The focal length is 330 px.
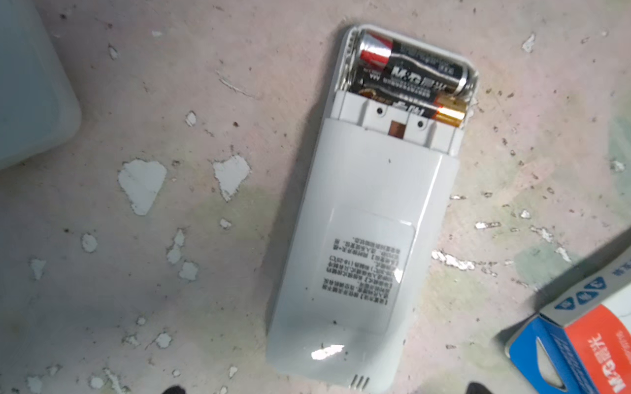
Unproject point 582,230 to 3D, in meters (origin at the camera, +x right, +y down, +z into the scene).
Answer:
(0.116, 0.014, 0.141)

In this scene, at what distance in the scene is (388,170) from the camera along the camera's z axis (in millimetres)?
121

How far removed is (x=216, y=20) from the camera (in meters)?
0.128

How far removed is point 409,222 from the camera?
122 millimetres

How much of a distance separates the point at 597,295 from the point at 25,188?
0.232 meters

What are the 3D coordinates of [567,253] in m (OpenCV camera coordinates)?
(0.111, 0.023, 0.142)

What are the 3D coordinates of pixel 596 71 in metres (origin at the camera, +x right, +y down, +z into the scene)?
(0.115, -0.047, 0.134)

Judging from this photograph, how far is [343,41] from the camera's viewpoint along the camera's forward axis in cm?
12.6

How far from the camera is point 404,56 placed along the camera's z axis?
0.387 feet

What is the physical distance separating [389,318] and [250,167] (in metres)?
0.078

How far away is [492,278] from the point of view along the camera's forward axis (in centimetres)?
14.2

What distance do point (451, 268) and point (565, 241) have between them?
0.169 feet

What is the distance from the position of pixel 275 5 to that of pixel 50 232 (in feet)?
0.399

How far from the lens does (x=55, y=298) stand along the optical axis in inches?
5.40

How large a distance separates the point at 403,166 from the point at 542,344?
0.102 m

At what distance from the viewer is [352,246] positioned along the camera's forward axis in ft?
0.402

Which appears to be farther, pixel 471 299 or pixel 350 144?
pixel 471 299

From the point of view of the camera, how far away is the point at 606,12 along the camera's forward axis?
13.2 cm

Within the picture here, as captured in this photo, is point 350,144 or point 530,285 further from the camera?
point 530,285

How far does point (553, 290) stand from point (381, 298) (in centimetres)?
8.3
